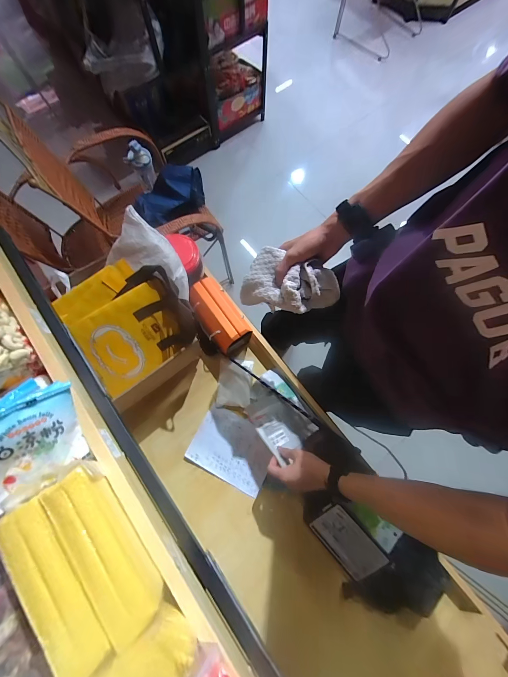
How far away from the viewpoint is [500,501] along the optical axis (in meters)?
0.323

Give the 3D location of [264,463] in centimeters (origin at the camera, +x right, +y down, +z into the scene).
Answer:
(2.5, 32.7, 73.3)

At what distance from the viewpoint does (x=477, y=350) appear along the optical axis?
0.975 ft

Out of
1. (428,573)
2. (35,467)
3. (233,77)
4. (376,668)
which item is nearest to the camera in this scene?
(35,467)

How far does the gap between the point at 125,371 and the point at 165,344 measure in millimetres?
105

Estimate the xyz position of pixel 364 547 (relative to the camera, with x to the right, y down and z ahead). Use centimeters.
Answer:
(25.3, 48.0, 65.5)

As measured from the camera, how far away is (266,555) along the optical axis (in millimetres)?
702

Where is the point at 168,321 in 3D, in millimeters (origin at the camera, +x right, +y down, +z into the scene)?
(-200, -42, 620)

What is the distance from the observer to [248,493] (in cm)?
70.7

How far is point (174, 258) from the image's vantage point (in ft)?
2.007

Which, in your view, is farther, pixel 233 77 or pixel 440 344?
pixel 233 77

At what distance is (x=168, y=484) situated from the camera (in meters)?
0.682

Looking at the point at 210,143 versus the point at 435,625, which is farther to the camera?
the point at 210,143

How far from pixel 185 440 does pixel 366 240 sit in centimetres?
63.6

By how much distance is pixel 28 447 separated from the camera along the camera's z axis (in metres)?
0.270

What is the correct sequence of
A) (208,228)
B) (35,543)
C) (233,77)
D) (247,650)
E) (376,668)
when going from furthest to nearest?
(233,77) → (208,228) → (376,668) → (247,650) → (35,543)

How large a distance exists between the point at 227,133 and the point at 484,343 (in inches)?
84.25

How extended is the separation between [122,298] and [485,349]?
23.38 inches

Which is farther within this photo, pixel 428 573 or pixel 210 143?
pixel 210 143

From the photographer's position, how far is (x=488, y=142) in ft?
1.107

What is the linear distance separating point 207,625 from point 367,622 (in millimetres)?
602

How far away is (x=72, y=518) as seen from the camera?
253mm

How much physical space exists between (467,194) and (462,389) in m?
0.233
